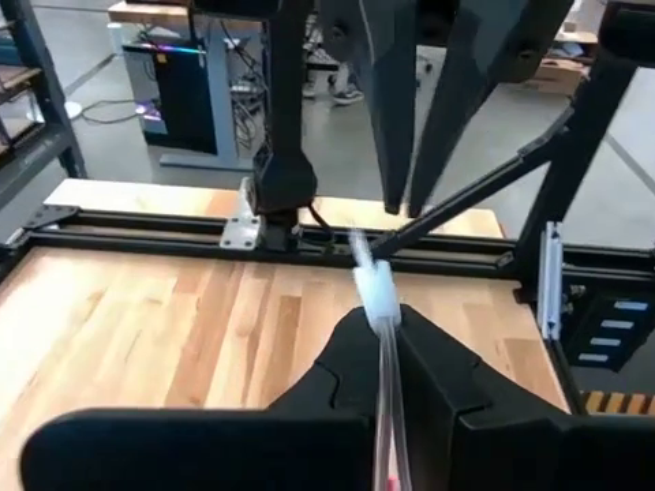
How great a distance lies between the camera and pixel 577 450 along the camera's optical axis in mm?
34

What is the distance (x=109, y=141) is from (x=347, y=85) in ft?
5.534

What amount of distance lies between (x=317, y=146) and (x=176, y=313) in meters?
2.141

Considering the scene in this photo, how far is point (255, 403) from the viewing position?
480mm

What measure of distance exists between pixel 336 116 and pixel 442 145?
293.6 centimetres

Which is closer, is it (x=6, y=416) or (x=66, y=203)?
(x=6, y=416)

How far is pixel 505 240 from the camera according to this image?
67.5 centimetres

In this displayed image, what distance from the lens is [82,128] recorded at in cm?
254.1

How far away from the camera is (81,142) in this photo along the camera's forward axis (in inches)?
95.21

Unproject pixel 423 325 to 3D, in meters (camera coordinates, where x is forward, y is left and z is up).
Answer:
(0.090, -0.020, -0.016)

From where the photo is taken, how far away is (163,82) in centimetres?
220.6

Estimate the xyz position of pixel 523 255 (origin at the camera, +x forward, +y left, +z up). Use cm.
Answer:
(61.5, -27.6, -1.4)

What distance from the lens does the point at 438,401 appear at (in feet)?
0.206

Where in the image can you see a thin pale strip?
(386, 389)

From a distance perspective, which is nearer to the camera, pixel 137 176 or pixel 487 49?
pixel 487 49

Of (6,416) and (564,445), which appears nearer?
(564,445)

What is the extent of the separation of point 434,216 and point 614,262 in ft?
1.045

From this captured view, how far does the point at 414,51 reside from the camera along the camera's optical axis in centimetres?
11.4
